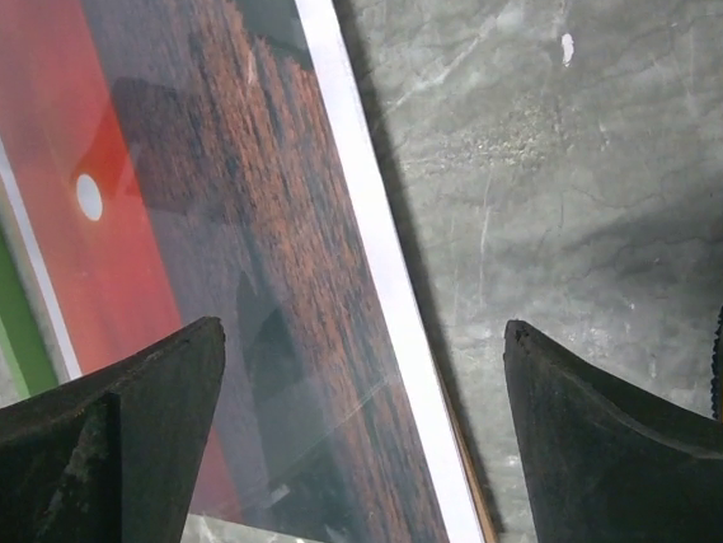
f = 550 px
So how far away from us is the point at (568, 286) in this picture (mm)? 171
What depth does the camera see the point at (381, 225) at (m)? 0.202
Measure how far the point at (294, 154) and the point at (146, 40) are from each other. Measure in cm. 10.0
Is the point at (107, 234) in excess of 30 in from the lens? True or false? False
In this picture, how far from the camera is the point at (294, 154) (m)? 0.219
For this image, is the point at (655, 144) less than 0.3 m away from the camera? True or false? True
